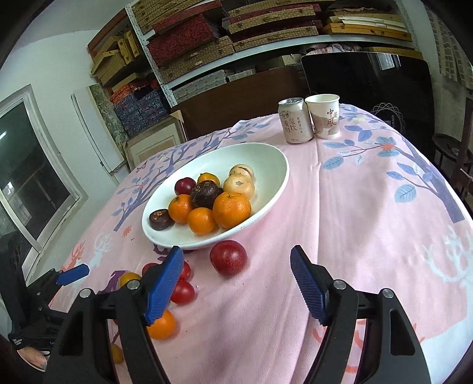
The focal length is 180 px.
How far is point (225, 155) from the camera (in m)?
0.374
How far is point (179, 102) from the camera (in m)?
1.131
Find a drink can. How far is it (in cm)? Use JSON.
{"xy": [296, 123], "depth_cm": 32.3}
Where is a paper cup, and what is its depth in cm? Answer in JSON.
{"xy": [323, 117], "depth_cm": 29.3}
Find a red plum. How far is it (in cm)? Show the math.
Position in the image: (228, 258)
Edge pixels: (218, 242), (239, 272)
Size in the image = sqrt((239 - 218)^2 + (272 - 242)^2) = 37 px
Physical size: about 3.7 cm
Distance from the camera = focal length * physical size / size in the image = 180 * 3.7 / 37 = 18.0 cm
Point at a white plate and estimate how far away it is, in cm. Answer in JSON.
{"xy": [266, 168], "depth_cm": 29.6}
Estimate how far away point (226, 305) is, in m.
0.162
